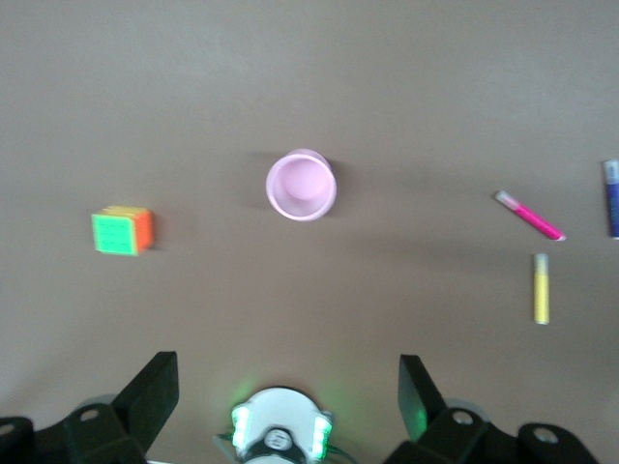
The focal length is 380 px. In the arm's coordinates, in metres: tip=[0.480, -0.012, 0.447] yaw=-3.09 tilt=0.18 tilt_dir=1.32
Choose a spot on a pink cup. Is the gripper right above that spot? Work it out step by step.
Pink cup: pixel (301, 186)
Spot straight below the gripper: (318, 212)
Gap right in the image ~ -0.031 m
Gap up in the image ~ 0.025 m
Image right, in the arm's axes = (cos(yaw), sin(yaw)) = (cos(-3.09), sin(-3.09)) = (-0.999, -0.052)
Image up, in the arm's axes = (-sin(yaw), cos(yaw)) = (0.052, -0.999)
Move = gap right * image right + gap up * image up = -0.031 * (-0.999, -0.052) + 0.025 * (0.052, -0.999) = (0.032, -0.023) m
Target = tip + move = (0.480, -0.012) + (0.032, -0.023) = (0.512, -0.035) m
Length of the move = sqrt(0.032**2 + (-0.023)**2) = 0.039 m
Lined up (within 0.02 m)? 0.039 >= 0.02, so no
